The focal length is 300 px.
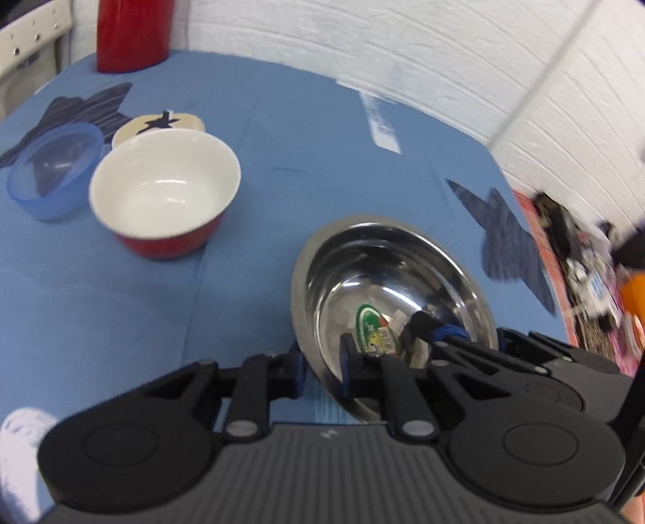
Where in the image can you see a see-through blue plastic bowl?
(53, 169)

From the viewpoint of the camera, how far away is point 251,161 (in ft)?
0.93

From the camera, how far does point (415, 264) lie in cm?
21.2

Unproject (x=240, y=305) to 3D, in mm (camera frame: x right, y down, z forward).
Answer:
(-65, 26, 203)

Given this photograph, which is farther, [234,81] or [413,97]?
[413,97]

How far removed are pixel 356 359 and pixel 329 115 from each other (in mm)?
370

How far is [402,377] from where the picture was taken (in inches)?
3.41

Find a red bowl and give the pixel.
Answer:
(165,194)

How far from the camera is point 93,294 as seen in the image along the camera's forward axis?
16.4cm

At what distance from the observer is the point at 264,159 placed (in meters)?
0.29

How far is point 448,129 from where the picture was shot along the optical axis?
0.52m

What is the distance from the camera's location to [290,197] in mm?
274

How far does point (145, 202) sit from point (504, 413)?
0.837 ft

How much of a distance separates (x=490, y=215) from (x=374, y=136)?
204 millimetres

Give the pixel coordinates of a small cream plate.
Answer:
[161, 125]

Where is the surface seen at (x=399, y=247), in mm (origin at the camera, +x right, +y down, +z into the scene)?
(47, -15, 208)

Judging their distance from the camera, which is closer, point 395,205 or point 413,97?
point 395,205

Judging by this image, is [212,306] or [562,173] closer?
[212,306]

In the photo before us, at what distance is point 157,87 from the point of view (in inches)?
12.19

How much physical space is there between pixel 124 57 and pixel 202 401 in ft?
1.70
